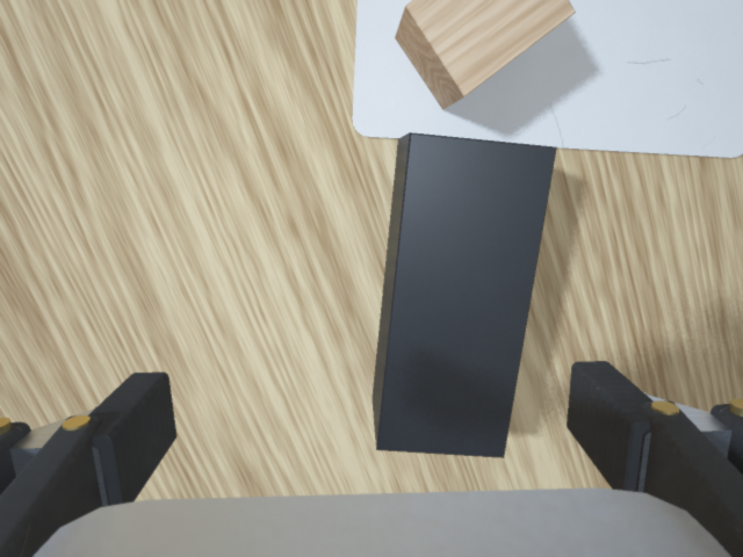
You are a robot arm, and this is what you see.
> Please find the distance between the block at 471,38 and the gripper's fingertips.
6.6 in
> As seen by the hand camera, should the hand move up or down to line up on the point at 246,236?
Up
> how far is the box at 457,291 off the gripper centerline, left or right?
Right: 1.7 in
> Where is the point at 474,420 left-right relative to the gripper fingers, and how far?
Right: 2.1 in
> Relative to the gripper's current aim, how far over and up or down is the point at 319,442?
Left: 1.2 in; down: 4.8 in
